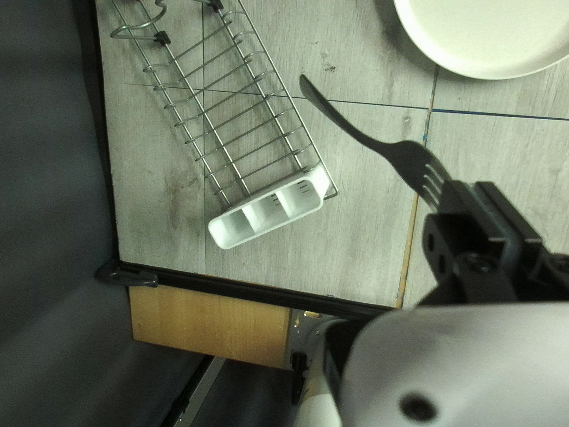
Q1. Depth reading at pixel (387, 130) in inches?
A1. 22.1 in from the camera.

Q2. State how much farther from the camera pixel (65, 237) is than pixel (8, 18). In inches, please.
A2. The gap is 3.7 in.

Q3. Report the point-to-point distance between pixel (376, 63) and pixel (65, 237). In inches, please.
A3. Just about 19.7 in.

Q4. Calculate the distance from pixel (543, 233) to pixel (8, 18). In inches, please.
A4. approx 29.1 in

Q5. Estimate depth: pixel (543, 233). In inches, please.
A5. Estimated at 21.9 in.

